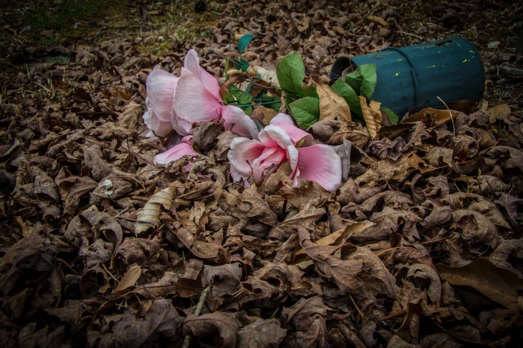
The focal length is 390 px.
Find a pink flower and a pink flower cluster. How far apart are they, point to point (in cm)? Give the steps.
Pink flower: at (190, 103), depth: about 44.6 cm
Pink flower cluster: at (245, 148), depth: about 41.3 cm
Difference in the image plane: about 8.3 cm
Depth difference = 44.6 - 41.3 = 3.3 cm
Distance = sqrt(difference in the image plane^2 + depth difference^2) = sqrt(8.3^2 + 3.3^2) = 8.9 cm
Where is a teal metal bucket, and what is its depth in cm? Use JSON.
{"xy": [422, 74], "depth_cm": 51.0}
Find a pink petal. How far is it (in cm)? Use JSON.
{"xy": [161, 93], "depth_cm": 45.5}
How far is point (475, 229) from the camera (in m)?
0.363
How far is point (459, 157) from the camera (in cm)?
44.3
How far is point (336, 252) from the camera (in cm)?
34.7
